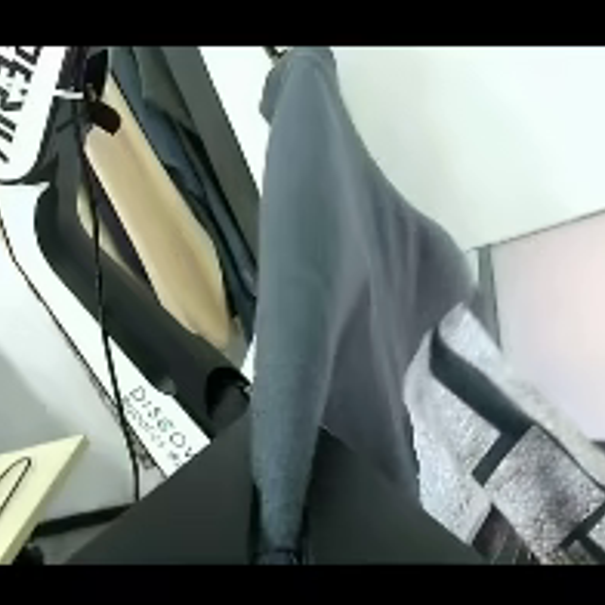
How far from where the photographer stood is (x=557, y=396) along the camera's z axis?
2.202 feet

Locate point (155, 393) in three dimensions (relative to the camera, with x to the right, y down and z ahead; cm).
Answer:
(-13.7, 8.5, 65.3)

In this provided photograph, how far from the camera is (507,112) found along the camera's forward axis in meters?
1.035

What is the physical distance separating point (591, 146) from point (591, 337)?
15.17 inches

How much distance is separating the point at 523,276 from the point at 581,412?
31.5cm

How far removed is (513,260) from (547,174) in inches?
6.25

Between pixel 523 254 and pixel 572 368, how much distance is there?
1.047ft

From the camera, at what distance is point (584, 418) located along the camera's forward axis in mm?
629

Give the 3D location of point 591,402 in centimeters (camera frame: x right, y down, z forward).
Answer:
(26.1, 9.1, 64.9)

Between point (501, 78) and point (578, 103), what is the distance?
108 millimetres

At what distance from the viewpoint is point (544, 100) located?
100.6cm

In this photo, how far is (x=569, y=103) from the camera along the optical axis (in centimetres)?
99.4

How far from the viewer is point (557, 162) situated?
1036 millimetres

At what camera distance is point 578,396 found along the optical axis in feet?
2.172

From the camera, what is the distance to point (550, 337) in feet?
2.506

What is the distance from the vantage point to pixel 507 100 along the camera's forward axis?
1026 millimetres

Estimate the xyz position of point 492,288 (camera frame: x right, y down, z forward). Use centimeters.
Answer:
(24.6, -1.8, 93.3)
